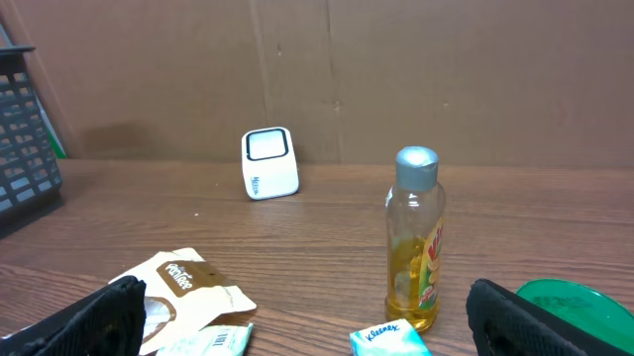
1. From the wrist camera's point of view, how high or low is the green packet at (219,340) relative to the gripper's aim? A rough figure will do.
17cm down
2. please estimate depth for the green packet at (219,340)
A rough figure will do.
28cm
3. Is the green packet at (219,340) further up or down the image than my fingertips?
down
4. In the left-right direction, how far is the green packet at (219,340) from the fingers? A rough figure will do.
8cm left
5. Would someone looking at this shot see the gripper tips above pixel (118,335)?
yes
